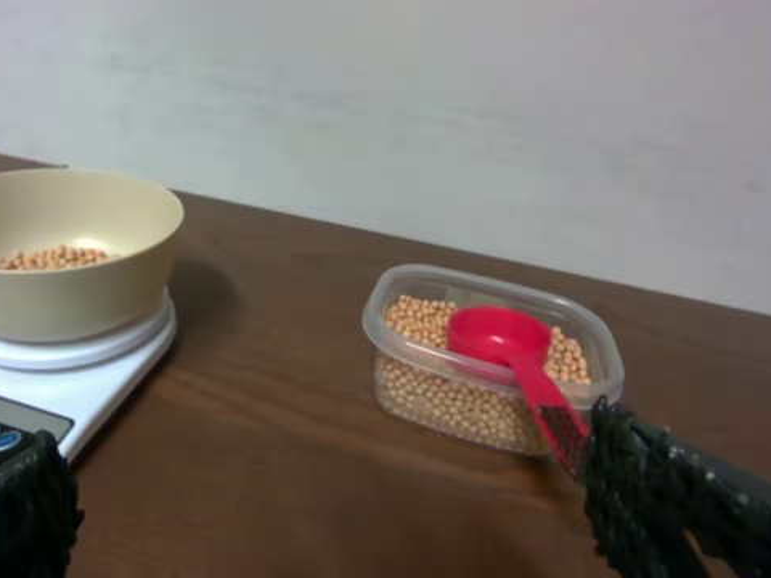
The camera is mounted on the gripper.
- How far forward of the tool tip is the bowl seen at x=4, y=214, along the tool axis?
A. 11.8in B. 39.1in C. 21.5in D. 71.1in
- A.
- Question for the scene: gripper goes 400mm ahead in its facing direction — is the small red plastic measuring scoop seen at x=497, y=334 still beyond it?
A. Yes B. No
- B.
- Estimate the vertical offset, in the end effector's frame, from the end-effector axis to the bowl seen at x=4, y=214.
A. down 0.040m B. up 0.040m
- A.
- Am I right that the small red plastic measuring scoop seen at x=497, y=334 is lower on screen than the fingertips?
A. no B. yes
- A.
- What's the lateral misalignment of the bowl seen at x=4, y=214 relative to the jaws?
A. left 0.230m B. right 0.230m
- A.
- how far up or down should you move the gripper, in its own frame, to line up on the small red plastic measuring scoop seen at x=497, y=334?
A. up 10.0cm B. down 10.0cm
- B.
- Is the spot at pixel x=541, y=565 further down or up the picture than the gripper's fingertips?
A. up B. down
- B.
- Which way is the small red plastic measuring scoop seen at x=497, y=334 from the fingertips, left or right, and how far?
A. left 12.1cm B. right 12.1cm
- B.
